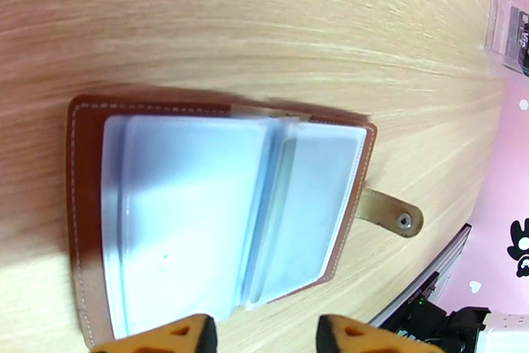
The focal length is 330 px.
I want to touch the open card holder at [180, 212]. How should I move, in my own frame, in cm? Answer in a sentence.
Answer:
The gripper-frame move from the fingertips to the open card holder at [180, 212] is 3.0 centimetres to the left, 2.0 centimetres up and 3.3 centimetres forward.
